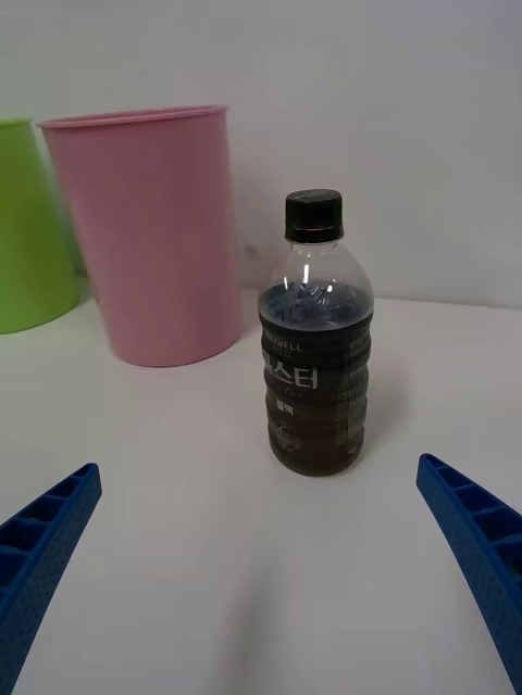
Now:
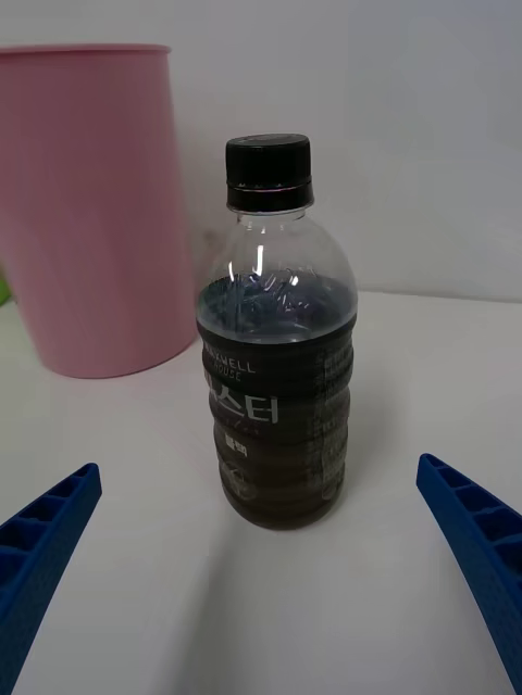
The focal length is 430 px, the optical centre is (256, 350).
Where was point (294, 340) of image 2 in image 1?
[329, 329]
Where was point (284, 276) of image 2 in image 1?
[324, 285]
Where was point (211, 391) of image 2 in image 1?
[267, 367]
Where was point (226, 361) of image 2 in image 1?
[282, 343]
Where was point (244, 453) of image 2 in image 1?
[290, 412]
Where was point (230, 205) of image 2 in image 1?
[286, 237]
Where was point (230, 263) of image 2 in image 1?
[285, 276]
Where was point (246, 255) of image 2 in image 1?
[298, 271]
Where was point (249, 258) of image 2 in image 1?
[300, 273]
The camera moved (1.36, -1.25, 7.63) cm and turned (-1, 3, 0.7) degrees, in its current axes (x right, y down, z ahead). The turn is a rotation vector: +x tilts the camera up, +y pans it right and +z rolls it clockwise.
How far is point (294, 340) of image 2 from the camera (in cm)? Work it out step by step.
Match in image 1: (329, 329)
Lens distortion: small
With the camera's turn undone = (329, 329) rotated by (1, -3, -0.7) degrees = (306, 321)
Disparity in y = 321 − 340 = -19 px
Pixels from centre = 321 − 350 = -29 px
Depth = (focal length × move down − pixels from centre × move ahead) / disparity = (430 × (-1.25) − (-29) × 7.63) / (-19) = (-537.5 − (-221.27)) / (-19) = -316.23 / (-19) = 16.6 cm
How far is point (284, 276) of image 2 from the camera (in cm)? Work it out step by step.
Match in image 1: (324, 285)
Lens distortion: small
With the camera's turn undone = (324, 285) rotated by (1, -3, -0.7) degrees = (300, 277)
Disparity in x = 300 − 284 = 16 px
Pixels from centre = 300 − 256 = 44 px
Depth = (focal length × move right − pixels from centre × move ahead) / disparity = (430 × 1.36 − 44 × 7.63) / 16 = (584.8 − 335.72) / 16 = 249.08 / 16 = 15.6 cm
